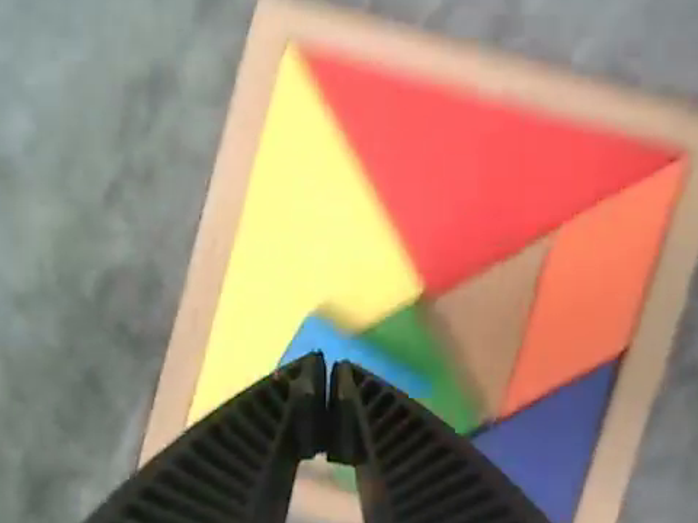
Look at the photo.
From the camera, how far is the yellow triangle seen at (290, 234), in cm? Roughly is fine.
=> 17 centimetres
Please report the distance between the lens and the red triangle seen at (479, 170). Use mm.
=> 172 millimetres
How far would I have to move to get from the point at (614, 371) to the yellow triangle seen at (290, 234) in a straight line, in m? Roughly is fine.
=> 0.09 metres
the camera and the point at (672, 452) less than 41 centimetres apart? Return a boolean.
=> true
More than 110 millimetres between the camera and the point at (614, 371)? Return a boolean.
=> true
